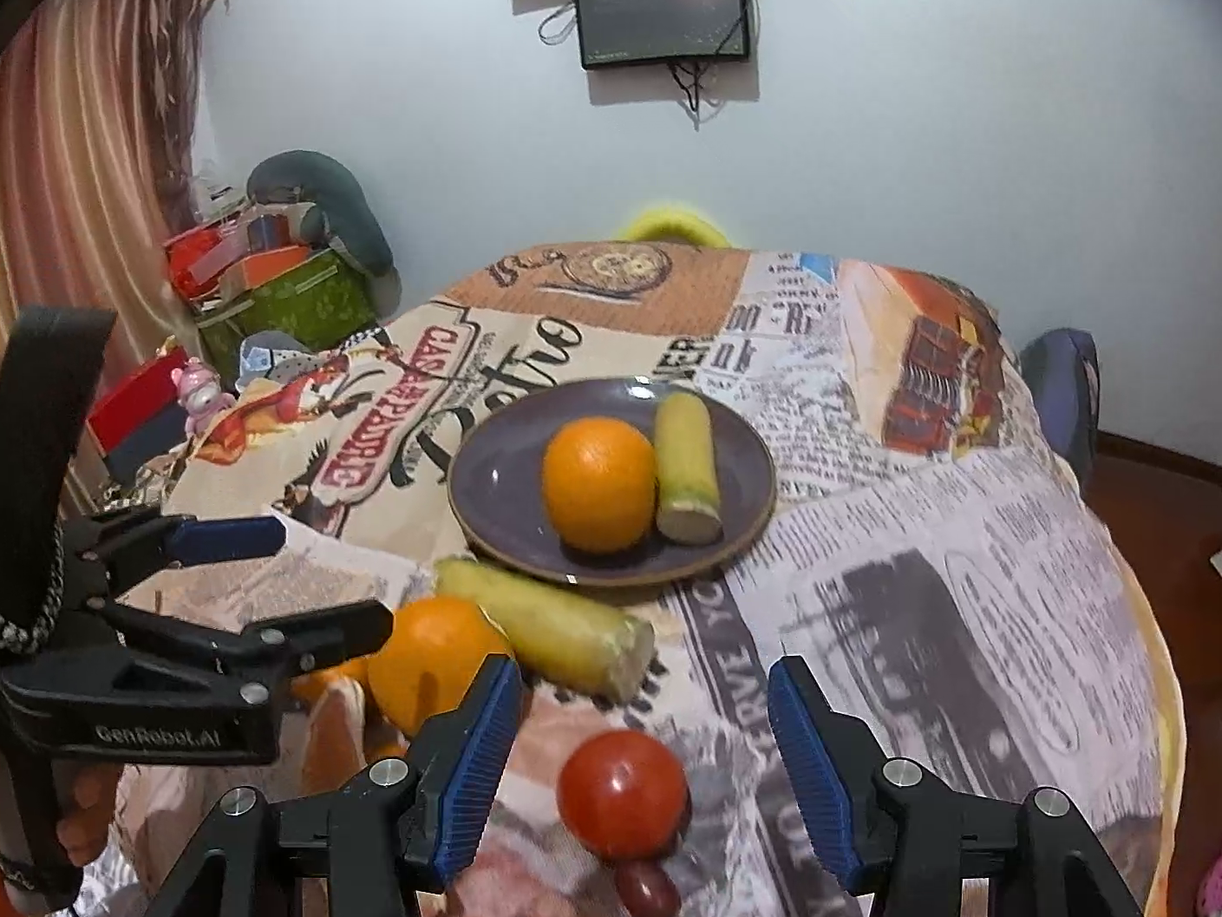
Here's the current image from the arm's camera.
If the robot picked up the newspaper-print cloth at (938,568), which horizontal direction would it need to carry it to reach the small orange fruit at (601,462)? Left.
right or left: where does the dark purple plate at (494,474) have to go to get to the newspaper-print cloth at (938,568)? Right.
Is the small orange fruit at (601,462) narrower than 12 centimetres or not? Yes.
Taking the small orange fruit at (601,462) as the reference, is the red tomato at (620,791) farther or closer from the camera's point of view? Closer.
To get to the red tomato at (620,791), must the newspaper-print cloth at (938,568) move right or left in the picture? Left.
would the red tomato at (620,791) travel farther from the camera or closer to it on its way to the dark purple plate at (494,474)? Farther.
